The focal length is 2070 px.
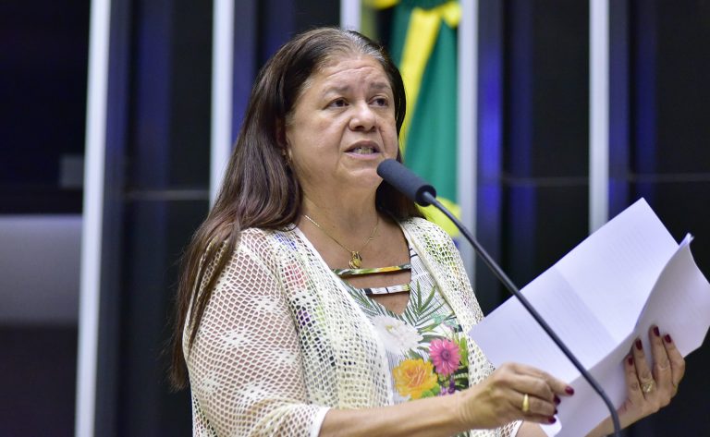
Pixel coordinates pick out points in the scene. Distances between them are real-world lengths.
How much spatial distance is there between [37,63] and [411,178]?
5.79m

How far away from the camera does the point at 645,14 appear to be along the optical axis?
26.6 ft

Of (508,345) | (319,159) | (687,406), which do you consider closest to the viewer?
(508,345)

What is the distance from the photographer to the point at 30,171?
900cm

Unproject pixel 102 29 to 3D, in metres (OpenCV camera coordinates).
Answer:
(-1.08, -0.81, 8.84)

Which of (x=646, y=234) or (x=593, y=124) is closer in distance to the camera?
(x=646, y=234)

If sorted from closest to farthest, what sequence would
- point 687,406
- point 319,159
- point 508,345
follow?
point 508,345 < point 319,159 < point 687,406

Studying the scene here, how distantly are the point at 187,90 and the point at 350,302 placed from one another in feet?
16.7

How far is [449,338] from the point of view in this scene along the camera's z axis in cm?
403

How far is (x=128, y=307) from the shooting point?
8.88 m

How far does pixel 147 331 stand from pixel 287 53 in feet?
15.3

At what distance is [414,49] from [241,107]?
790 mm

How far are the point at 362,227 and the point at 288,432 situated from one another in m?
1.01

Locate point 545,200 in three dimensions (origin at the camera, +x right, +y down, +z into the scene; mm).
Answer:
(778, -75, 8430)

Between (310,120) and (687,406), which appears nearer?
(310,120)

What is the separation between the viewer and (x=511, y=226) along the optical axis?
28.0ft

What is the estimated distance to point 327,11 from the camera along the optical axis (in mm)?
8859

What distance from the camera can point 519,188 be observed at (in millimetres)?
8539

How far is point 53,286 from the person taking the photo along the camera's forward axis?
350 inches

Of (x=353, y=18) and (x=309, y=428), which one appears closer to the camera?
(x=309, y=428)

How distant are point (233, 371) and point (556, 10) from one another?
203 inches

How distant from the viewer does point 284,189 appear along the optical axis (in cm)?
415

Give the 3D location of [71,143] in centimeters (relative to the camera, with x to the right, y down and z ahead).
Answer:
(-123, -32, 895)
